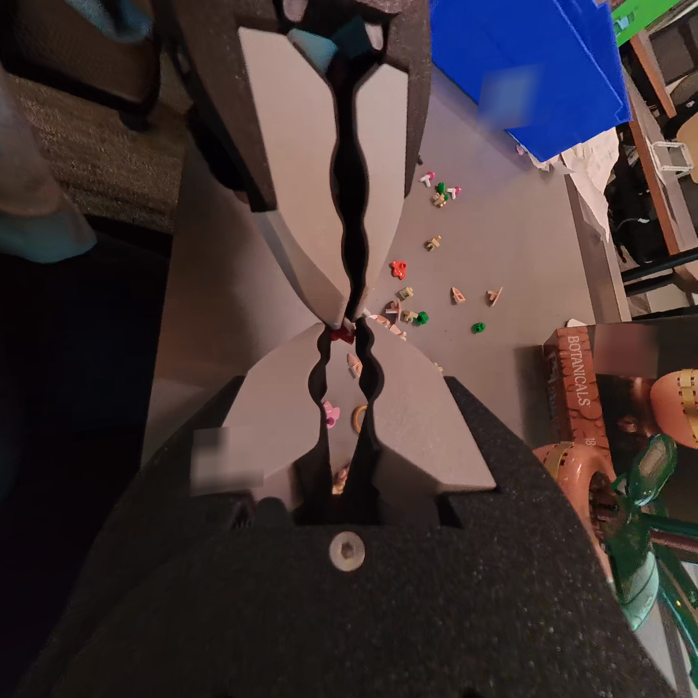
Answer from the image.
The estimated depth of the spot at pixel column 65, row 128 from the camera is 72cm.
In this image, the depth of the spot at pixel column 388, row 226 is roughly 12cm.
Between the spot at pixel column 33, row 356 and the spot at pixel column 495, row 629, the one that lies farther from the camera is the spot at pixel column 33, row 356.
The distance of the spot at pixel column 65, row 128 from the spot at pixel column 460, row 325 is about 105cm.
